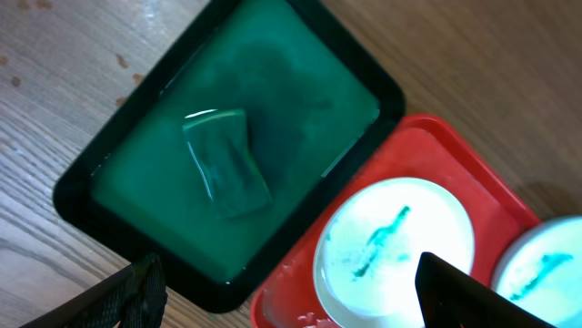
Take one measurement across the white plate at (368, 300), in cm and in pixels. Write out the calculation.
Real span ≈ 18.0 cm
Opposite edges: (316, 252), (473, 252)
Apparent span = 473 - 316 = 157 px
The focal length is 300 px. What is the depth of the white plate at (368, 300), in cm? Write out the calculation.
Depth = focal length × real span / apparent span = 300 × 18.0 / 157 = 34.4 cm
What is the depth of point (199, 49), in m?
0.268
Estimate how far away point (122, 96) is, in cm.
26.3
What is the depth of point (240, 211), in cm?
29.4
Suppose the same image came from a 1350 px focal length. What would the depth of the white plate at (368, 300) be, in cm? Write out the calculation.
Depth = focal length × real span / apparent span = 1350 × 18.0 / 157 = 154.8 cm
